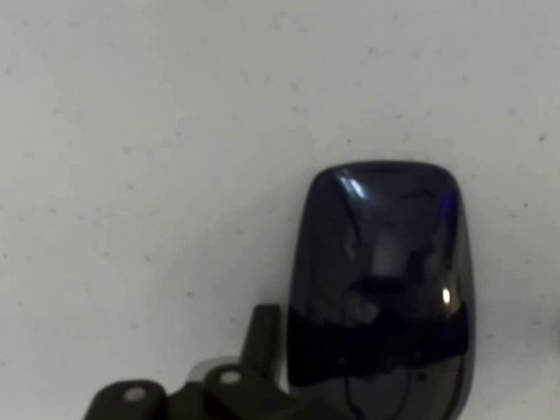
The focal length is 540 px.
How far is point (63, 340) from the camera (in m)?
0.157
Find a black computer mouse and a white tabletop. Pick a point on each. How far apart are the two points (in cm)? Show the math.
Black computer mouse: at (380, 249), depth ≈ 13.5 cm
White tabletop: at (151, 147), depth ≈ 13.9 cm
Offset across the image ≈ 6.5 cm
Depth offset = 13.9 - 13.5 = 0.4 cm
Distance = sqrt(offset across the image^2 + depth offset^2) = sqrt(6.5^2 + 0.4^2) = 6.5 cm
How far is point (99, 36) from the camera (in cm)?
12.9
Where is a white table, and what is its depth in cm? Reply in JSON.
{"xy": [77, 184], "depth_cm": 14.1}
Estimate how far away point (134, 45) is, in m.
0.131
